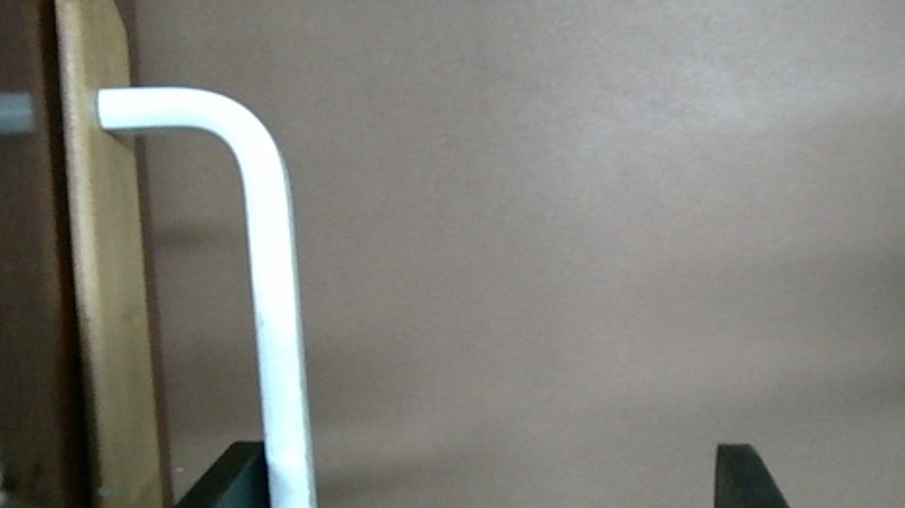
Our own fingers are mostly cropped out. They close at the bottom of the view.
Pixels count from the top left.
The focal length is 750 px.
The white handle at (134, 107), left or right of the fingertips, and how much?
Left 6.5 centimetres

